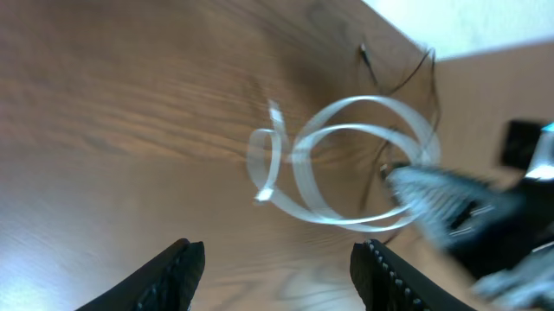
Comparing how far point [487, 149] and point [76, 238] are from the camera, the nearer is point [76, 238].
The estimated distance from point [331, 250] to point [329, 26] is 42.2 centimetres.
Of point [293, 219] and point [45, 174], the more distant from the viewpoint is point [293, 219].
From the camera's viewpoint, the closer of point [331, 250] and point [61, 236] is point [61, 236].
